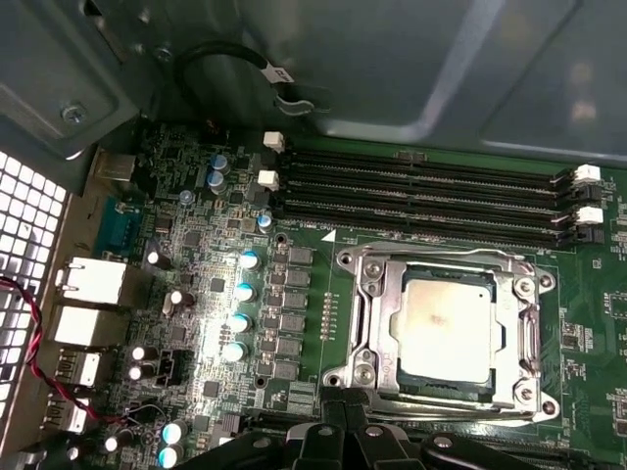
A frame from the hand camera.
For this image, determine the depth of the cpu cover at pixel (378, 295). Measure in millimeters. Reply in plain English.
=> The cpu cover at pixel (378, 295) is at a depth of 177 mm.
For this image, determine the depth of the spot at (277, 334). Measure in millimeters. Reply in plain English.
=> The spot at (277, 334) is at a depth of 175 mm.
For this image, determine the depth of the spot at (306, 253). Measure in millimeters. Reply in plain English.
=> The spot at (306, 253) is at a depth of 180 mm.
